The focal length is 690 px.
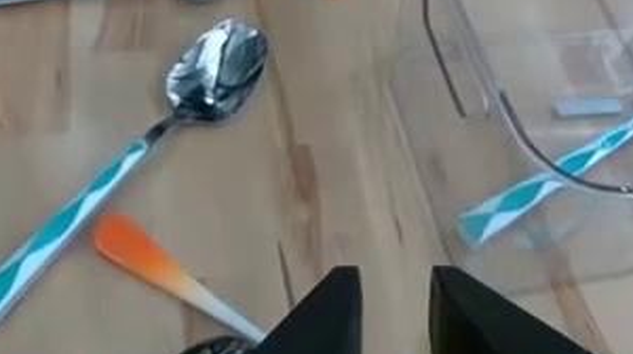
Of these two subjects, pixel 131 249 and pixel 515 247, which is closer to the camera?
pixel 131 249

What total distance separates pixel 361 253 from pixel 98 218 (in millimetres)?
116

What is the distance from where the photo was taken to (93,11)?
362 mm

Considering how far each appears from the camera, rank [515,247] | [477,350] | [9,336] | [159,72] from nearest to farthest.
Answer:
[477,350]
[9,336]
[515,247]
[159,72]

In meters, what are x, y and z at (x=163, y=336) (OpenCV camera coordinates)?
(-0.061, 0.063, 0.276)

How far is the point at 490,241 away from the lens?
315 mm

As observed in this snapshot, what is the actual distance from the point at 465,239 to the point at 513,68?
11.9 cm

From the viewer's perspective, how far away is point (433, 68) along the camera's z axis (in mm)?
372

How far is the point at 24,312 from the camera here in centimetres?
27.3

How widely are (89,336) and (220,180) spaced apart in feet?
0.290

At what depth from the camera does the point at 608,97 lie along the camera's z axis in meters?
0.376

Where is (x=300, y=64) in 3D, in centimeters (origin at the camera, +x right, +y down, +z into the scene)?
(-0.8, -5.9, 36.1)

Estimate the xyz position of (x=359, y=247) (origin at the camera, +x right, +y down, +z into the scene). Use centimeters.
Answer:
(2.0, 3.2, 30.8)

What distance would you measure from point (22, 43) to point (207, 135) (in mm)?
106

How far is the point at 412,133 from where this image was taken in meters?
0.346

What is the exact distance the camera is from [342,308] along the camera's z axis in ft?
0.288

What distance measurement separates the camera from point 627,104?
375mm

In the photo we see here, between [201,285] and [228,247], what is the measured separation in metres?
0.021

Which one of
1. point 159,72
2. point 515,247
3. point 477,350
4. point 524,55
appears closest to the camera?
point 477,350

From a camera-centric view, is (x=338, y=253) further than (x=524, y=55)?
No

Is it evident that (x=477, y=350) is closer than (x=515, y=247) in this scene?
Yes

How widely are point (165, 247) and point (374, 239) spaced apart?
0.302ft

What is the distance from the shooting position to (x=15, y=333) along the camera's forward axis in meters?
0.269
